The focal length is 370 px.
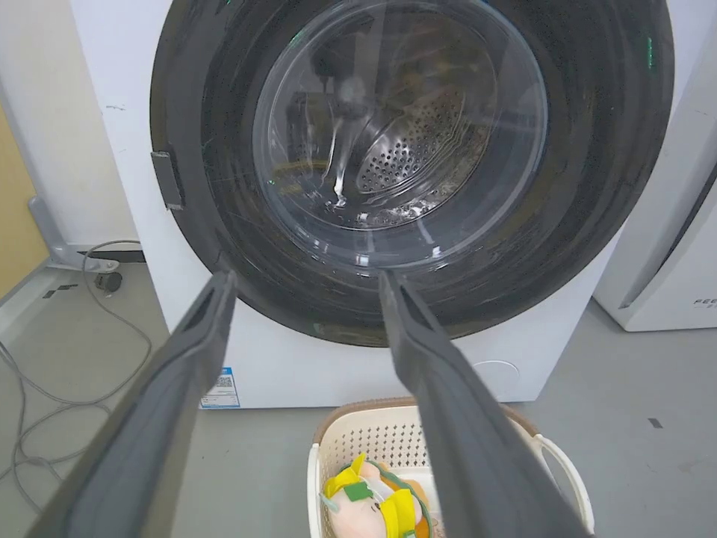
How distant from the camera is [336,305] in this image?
46.6 centimetres

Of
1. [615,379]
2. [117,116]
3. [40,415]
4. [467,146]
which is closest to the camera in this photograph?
[117,116]

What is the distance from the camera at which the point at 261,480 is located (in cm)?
56.3

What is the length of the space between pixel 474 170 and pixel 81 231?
1.046 m

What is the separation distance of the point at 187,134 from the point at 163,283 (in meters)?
0.220

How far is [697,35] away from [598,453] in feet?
1.990

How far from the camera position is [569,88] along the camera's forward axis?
1.153 ft

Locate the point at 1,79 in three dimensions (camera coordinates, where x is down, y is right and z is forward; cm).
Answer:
(-43.6, -81.4, 70.2)

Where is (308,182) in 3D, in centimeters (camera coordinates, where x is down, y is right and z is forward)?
(-10.5, -6.3, 43.9)

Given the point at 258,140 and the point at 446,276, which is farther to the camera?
the point at 446,276

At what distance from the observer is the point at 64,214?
0.911 meters

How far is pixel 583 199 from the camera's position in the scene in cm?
39.2

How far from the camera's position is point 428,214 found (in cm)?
49.2

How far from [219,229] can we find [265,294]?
0.100 meters

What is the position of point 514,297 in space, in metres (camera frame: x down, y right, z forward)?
(0.034, 0.182, 0.457)

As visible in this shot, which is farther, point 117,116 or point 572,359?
point 572,359

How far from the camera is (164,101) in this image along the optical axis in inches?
12.33

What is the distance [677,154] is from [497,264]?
1.766 feet

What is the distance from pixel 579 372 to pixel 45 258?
4.304 feet

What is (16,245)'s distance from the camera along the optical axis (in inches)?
31.03

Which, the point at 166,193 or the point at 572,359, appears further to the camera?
the point at 572,359

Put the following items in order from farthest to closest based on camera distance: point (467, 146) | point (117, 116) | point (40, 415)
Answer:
point (40, 415)
point (467, 146)
point (117, 116)

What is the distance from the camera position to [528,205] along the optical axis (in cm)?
42.7
